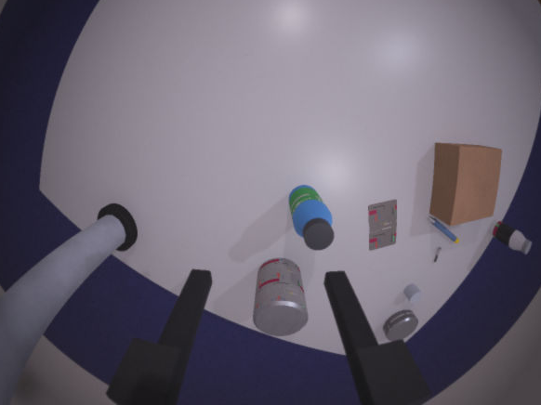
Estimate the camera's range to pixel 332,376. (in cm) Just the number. 151.2
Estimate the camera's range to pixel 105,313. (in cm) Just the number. 133.8
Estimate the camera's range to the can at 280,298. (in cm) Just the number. 25.8
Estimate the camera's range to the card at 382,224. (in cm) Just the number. 33.4
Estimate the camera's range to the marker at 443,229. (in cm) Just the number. 32.5
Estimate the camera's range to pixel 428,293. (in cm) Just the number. 39.0
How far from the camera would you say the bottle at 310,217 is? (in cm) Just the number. 22.0
